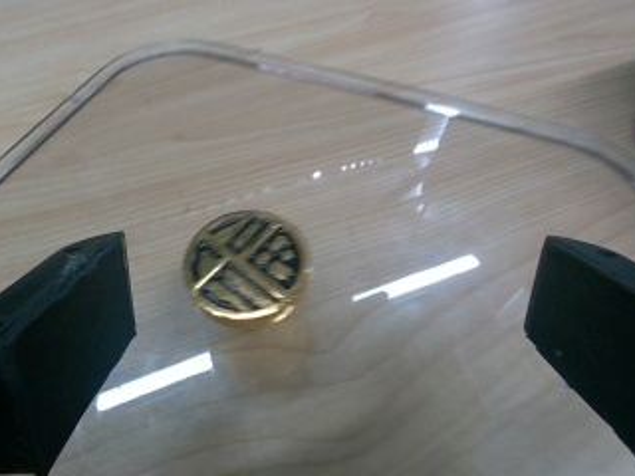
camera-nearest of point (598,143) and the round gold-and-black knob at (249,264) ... the round gold-and-black knob at (249,264)
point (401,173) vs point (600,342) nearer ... point (600,342)
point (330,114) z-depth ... 19.5cm
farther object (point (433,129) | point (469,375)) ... point (433,129)
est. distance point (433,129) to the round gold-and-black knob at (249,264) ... 11.9cm
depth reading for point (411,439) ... 11.9cm
